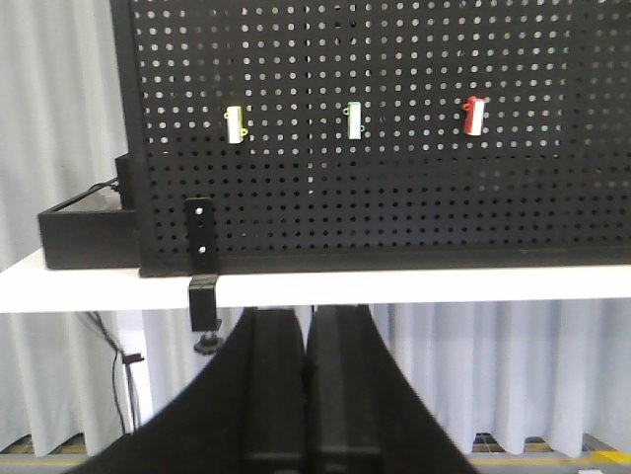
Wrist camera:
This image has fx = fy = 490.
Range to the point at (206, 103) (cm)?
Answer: That's 52.1cm.
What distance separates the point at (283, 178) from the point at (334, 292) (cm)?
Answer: About 14.1cm.
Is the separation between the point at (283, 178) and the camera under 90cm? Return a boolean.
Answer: True
